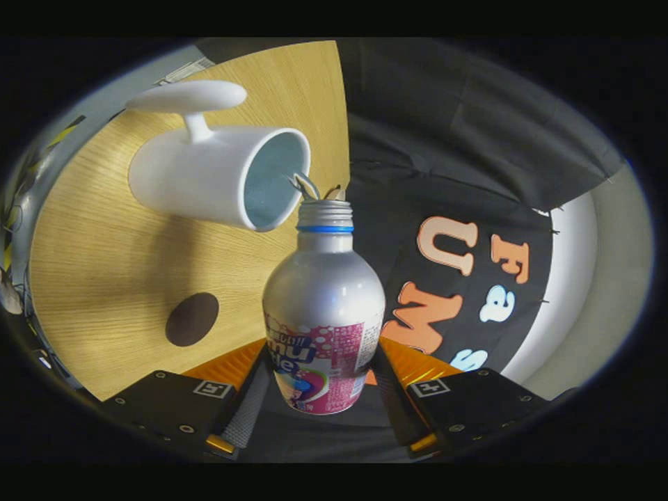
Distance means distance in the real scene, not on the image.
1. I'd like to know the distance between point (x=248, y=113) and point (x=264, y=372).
29.7 centimetres
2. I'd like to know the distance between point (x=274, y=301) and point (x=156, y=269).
16.7 centimetres
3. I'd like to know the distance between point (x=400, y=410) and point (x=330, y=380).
5.1 centimetres
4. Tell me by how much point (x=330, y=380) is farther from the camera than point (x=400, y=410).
3.9 centimetres
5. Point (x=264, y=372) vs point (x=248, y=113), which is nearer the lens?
Point (x=264, y=372)
